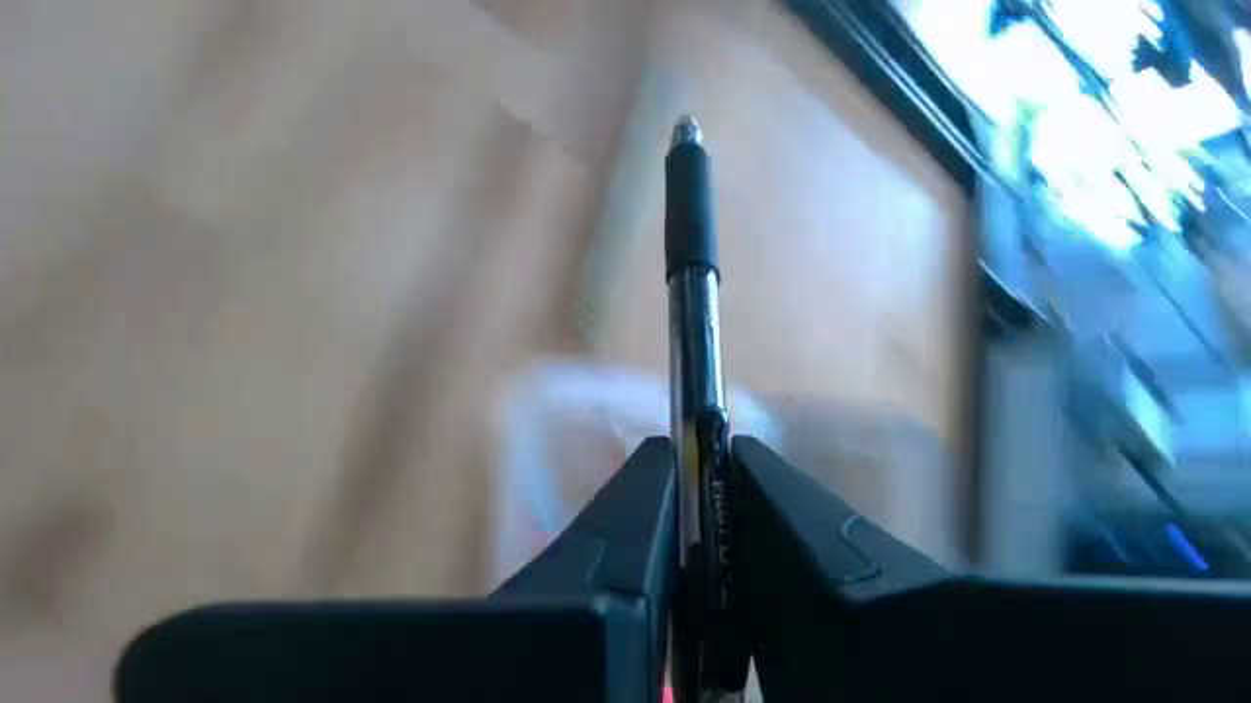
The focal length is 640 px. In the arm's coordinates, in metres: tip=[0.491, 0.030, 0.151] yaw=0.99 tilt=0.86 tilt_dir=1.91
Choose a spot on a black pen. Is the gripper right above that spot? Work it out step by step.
Black pen: at (689, 293)
Where the gripper would land: (425, 501)
Offset right in the image ≈ -0.009 m (as if seen from straight overhead; perspective puts the point's pixel right of the landing spot)
Offset up in the image ≈ 0.026 m
Image right, in the arm's axes = (cos(yaw), sin(yaw)) = (cos(0.99), sin(0.99)) = (0.549, 0.836)
Image up, in the arm's axes = (-sin(yaw), cos(yaw)) = (-0.836, 0.549)
Move = offset right · image right + offset up · image up = -0.009 · (0.549, 0.836) + 0.026 · (-0.836, 0.549) = (-0.027, 0.007) m
New position = tip + move = (0.491, 0.030) + (-0.027, 0.007) = (0.464, 0.037) m
Distance to move = √((-0.027)² + 0.007²) = 0.028 m
Lined up (within 0.02 m)? 0.028 ≥ 0.02, so no
